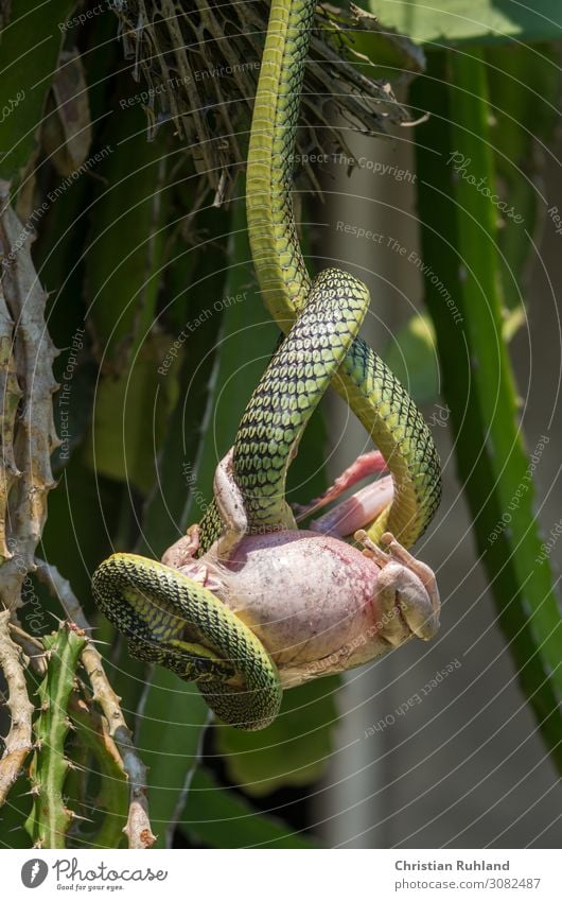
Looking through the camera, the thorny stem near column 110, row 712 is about 47.9 centimetres away.
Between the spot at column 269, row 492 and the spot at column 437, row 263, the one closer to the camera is the spot at column 269, row 492.
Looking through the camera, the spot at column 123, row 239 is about 61.7 centimetres away.
